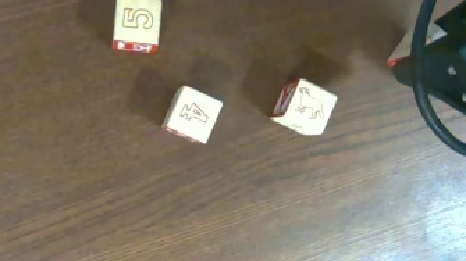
<question>Before I do anything, I need to know how wide the block near (189, 121) is. [meters]</question>
<answer>0.032 m</answer>
<question>Tell me the distance from the viewpoint to the block near (189, 121). [meters]</question>
<answer>0.303 m</answer>
